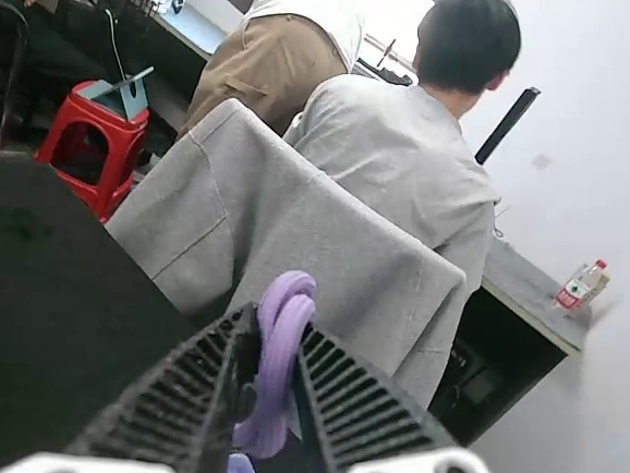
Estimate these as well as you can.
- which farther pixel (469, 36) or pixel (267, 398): Pixel (469, 36).
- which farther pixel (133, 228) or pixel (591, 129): Pixel (591, 129).
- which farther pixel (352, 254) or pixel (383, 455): Pixel (352, 254).
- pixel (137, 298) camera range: 67.0 cm.
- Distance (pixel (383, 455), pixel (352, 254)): 62.0 cm.
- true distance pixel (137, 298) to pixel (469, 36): 69.8 cm.
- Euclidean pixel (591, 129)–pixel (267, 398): 196.4 cm.
